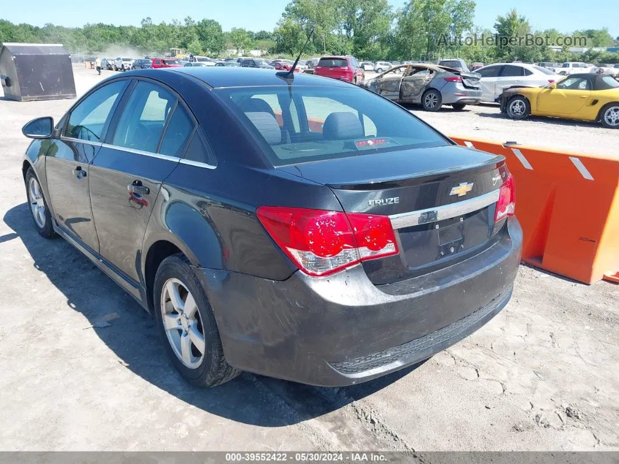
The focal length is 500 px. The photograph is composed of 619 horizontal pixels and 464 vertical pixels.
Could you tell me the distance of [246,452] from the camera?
93.0 inches

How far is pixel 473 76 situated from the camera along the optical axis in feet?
58.8

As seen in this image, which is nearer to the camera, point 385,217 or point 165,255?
point 385,217

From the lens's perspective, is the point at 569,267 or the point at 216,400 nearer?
the point at 216,400

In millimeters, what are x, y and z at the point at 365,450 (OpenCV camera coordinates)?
(267, 1048, 2377)

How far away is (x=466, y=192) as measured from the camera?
2.47 metres

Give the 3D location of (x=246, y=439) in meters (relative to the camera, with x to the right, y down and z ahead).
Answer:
(-0.31, 1.02, 2.44)

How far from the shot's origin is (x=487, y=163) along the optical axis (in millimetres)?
2639

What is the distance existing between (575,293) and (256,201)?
307 cm

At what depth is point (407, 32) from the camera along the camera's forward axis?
76.7 meters

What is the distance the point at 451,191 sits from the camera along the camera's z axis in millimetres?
2377

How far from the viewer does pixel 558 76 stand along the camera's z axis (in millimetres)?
17985

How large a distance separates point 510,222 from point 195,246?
1856 millimetres

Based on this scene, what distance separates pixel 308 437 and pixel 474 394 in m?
0.99

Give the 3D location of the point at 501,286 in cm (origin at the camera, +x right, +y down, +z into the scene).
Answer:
(106, 30, 275)

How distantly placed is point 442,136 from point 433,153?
613mm

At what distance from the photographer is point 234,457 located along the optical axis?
2330 millimetres

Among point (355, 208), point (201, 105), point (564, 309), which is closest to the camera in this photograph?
point (355, 208)

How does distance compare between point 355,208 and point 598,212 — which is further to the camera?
point 598,212

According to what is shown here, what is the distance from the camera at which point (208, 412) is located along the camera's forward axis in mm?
2631

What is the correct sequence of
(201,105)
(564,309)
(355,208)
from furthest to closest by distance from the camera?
(564,309)
(201,105)
(355,208)

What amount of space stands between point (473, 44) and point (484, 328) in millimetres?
81014

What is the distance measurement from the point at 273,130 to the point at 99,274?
2.49 metres
